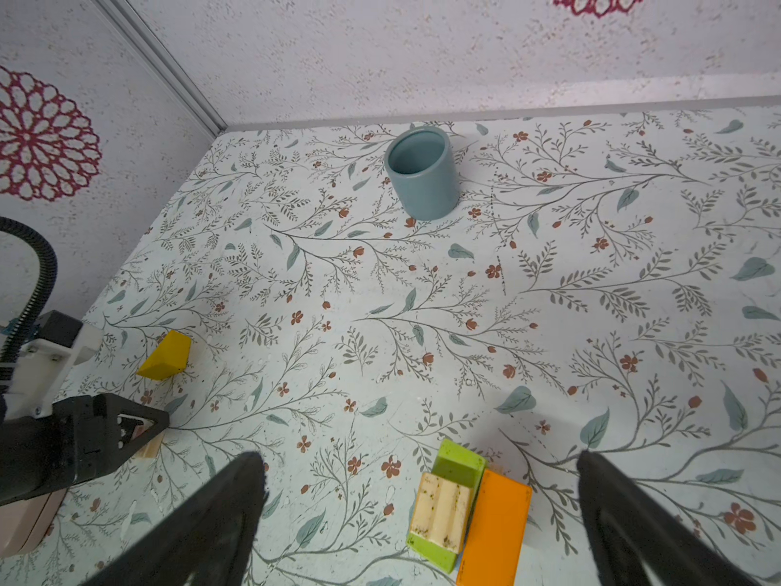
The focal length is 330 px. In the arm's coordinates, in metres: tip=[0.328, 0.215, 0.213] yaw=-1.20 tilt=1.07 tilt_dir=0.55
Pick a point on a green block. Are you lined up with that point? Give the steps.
Green block: at (459, 467)
Where the gripper would land if it went straight down: (484, 492)
Error right in the picture ≈ -0.013 m
Error up in the picture ≈ 0.013 m
Picture right, in the arm's axes = (cos(yaw), sin(yaw)) = (cos(-1.20), sin(-1.20)) = (0.362, -0.932)
Picture up, in the arm's axes = (-sin(yaw), cos(yaw)) = (0.932, 0.362)
Move = error right × picture right + error up × picture up = -0.013 × (0.362, -0.932) + 0.013 × (0.932, 0.362) = (0.007, 0.017) m
Goal = tip + move = (0.328, 0.215) + (0.007, 0.017) = (0.335, 0.232) m
Distance to move = √(0.007² + 0.017²) = 0.018 m
Lined up (within 0.02 m)? 0.018 < 0.02, so yes
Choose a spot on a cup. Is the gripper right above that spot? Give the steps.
Cup: at (420, 157)
Where the gripper would land if it went straight down: (484, 492)
Error right in the picture ≈ -0.041 m
Error up in the picture ≈ 0.325 m
Picture right, in the arm's axes = (cos(yaw), sin(yaw)) = (cos(-1.20), sin(-1.20)) = (0.362, -0.932)
Picture up, in the arm's axes = (-sin(yaw), cos(yaw)) = (0.932, 0.362)
Move = error right × picture right + error up × picture up = -0.041 × (0.362, -0.932) + 0.325 × (0.932, 0.362) = (0.288, 0.156) m
Goal = tip + move = (0.328, 0.215) + (0.288, 0.156) = (0.616, 0.371) m
Distance to move = √(0.288² + 0.156²) = 0.328 m
Lined up (within 0.02 m)? 0.328 ≥ 0.02, so no
